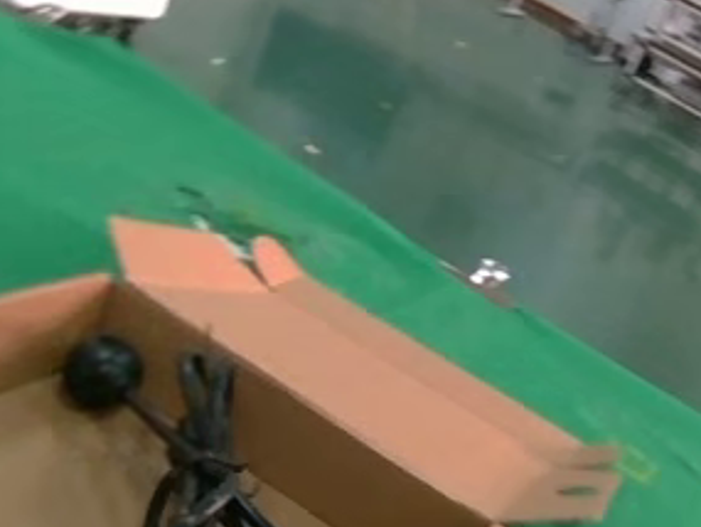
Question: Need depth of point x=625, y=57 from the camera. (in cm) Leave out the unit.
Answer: 648.6

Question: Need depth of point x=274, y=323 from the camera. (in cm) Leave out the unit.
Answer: 60.6

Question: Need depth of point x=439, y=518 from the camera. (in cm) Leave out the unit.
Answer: 45.8

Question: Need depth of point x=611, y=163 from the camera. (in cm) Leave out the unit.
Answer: 488.2

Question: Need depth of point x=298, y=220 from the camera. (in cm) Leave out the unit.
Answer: 81.7

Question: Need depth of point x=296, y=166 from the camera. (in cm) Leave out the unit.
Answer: 91.3

